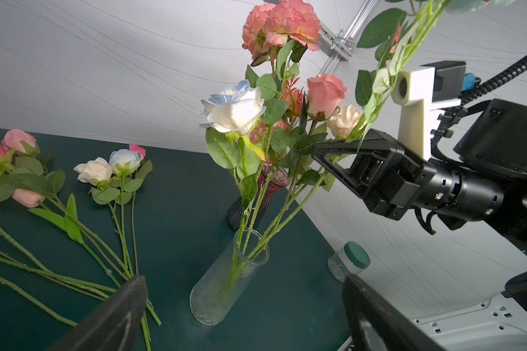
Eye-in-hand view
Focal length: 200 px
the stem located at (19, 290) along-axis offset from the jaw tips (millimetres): 137
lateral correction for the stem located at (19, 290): left
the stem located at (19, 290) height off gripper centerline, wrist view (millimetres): 199 down
